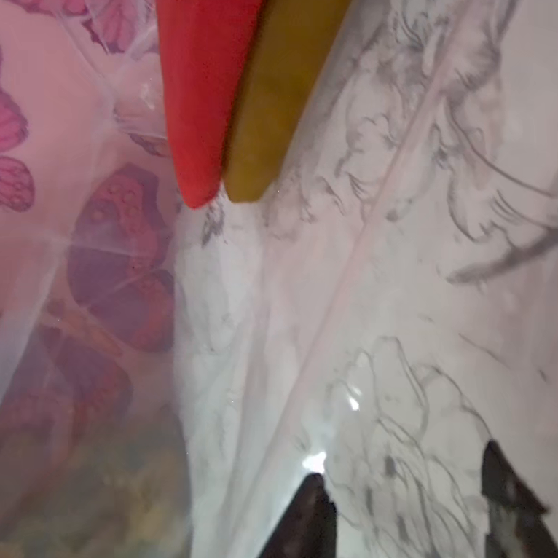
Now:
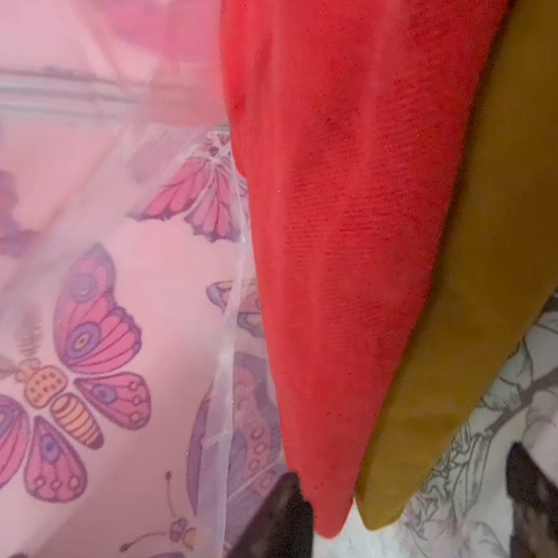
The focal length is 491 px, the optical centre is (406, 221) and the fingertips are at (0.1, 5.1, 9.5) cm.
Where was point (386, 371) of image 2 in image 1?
[250, 20]
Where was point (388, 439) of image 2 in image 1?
[248, 102]
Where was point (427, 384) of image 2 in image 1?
[285, 39]
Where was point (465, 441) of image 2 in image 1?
[312, 119]
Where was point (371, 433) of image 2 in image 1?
[234, 96]
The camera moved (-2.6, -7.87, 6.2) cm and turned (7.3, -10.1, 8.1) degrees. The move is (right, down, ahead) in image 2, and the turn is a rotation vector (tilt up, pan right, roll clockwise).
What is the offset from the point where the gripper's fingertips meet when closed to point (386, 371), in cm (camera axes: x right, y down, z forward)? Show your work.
Match in image 1: (250, 20)
Lens distortion: small, but non-square pixels can throw off triangulation
Depth by eye: about 13.1 cm
Right of the camera: about -0.5 cm
Down from the camera: about 3.7 cm
From the fingertips = (right, down, depth) - fingertips = (-0.5, 3.7, 13.1) - (0.1, 5.1, 9.5) = (-0.6, -1.4, 3.6) cm
Would closing now pinch that exact spot? no
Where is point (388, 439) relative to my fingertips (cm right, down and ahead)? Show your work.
Match in image 1: (248, 102)
Lens distortion: small, but non-square pixels can throw off triangulation
Depth by eye: about 15.6 cm
Right of the camera: about -0.6 cm
Down from the camera: about 6.5 cm
From the fingertips = (right, down, depth) - fingertips = (-0.6, 6.5, 15.6) - (0.1, 5.1, 9.5) = (-0.7, 1.4, 6.1) cm
Would closing now pinch that exact spot? no
